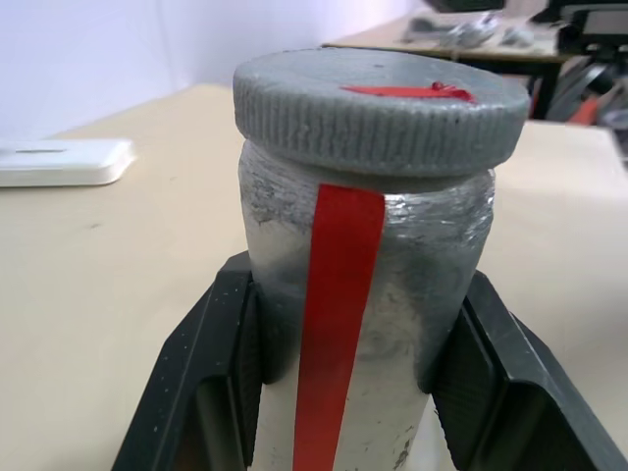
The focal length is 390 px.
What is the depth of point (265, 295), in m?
0.069
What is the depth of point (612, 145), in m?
0.505
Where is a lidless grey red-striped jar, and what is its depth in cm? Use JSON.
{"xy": [426, 152], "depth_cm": 5.2}
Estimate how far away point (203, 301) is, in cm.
6.9
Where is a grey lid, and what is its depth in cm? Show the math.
Position in the image: (288, 92)
Edges: (234, 95), (521, 129)
Size in the image = √((521 − 234)² + (129 − 95)²) = 289 px
Physical size ≈ 4.3 cm
Distance = focal length × physical size ÷ size in the image = 390 × 4.3 ÷ 289 = 5.8 cm
